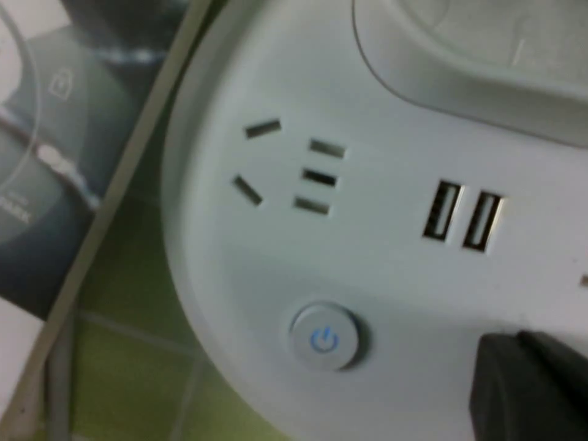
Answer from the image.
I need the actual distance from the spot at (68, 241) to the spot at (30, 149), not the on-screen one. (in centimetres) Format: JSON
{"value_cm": 2}
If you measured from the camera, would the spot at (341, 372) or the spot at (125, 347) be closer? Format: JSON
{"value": "spot at (341, 372)"}
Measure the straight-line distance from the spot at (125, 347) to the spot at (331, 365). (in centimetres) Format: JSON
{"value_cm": 7}
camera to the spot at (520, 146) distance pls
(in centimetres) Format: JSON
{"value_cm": 11}
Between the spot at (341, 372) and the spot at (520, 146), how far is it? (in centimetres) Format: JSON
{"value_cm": 6}
